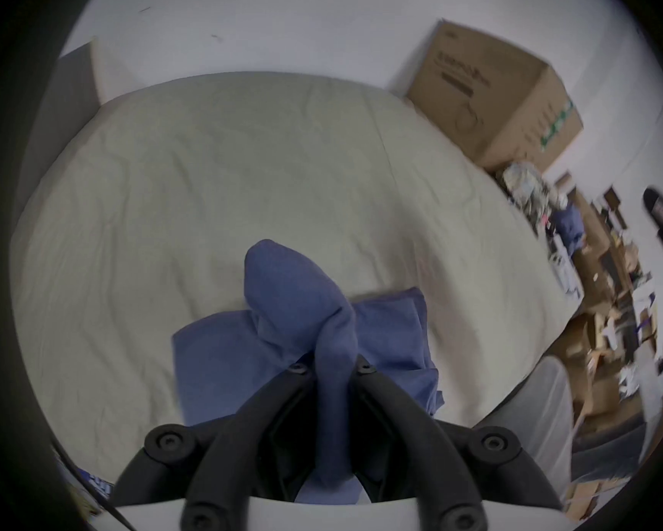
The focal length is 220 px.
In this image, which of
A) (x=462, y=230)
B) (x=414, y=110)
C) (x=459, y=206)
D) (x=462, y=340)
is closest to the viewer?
(x=462, y=340)

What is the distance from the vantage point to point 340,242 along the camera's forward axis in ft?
0.964

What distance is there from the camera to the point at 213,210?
0.269m

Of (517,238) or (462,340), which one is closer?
(462,340)

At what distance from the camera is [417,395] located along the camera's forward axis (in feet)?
0.570

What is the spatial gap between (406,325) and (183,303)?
248mm

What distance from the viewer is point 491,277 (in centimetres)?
34.3

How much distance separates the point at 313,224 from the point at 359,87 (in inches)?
32.33

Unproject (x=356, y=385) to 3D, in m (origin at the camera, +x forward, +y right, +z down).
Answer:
(0.078, 0.010, 0.048)

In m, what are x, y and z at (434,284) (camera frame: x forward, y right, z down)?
(0.300, 0.154, 0.028)

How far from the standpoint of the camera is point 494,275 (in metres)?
0.348

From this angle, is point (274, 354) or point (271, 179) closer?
point (274, 354)

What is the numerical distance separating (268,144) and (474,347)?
1.629 feet

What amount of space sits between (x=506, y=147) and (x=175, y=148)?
3.115ft

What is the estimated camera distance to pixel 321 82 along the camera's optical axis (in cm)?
63.6

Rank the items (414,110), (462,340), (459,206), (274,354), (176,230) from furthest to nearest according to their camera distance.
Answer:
(414,110), (459,206), (462,340), (176,230), (274,354)

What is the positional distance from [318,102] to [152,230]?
1.816 ft

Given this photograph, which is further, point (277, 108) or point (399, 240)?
point (277, 108)

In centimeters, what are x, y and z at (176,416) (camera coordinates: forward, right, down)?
(14.8, -15.8, 15.5)

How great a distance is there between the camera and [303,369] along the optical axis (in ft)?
0.293

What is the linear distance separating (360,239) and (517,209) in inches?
25.88

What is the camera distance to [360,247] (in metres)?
0.297

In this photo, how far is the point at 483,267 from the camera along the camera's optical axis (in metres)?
0.348
